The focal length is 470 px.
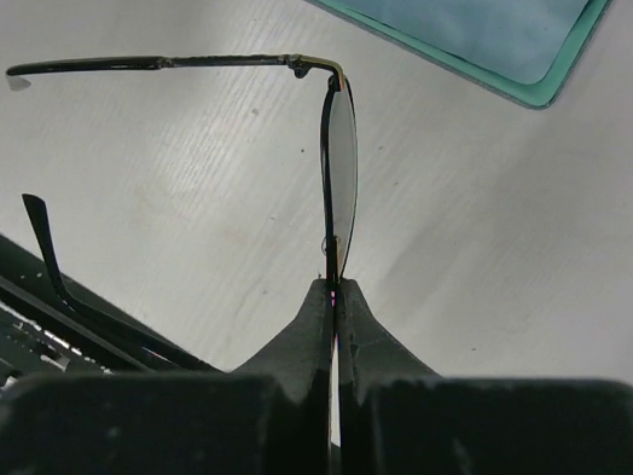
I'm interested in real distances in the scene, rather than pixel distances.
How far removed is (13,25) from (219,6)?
0.380 feet

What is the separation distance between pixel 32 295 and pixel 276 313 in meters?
0.159

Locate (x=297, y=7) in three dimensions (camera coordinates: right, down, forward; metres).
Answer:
(-0.009, -0.116, 0.236)

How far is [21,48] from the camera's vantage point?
0.265 meters

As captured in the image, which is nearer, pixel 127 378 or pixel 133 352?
pixel 127 378

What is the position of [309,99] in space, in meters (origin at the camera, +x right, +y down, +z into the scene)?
(-0.003, -0.072, 0.248)

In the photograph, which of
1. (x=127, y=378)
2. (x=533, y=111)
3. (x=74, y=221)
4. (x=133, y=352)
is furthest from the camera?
(x=133, y=352)

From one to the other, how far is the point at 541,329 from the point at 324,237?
13.5 centimetres

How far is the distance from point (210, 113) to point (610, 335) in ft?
0.837

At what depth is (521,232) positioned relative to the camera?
9.80 inches

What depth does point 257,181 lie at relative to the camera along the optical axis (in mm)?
265

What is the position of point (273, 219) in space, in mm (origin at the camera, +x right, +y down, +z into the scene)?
(-24, -10, 269)

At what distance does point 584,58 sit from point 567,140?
0.131 feet

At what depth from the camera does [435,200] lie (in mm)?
252

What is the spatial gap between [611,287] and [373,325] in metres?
0.210

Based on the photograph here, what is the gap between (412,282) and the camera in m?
0.266

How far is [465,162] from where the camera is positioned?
244mm

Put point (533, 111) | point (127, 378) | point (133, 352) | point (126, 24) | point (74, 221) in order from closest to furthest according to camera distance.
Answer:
point (127, 378)
point (533, 111)
point (126, 24)
point (74, 221)
point (133, 352)

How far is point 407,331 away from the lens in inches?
10.83

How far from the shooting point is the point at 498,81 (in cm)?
22.6

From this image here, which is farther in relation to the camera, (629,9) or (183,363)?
(183,363)

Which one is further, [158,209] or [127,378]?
[158,209]

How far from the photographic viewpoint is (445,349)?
274 mm
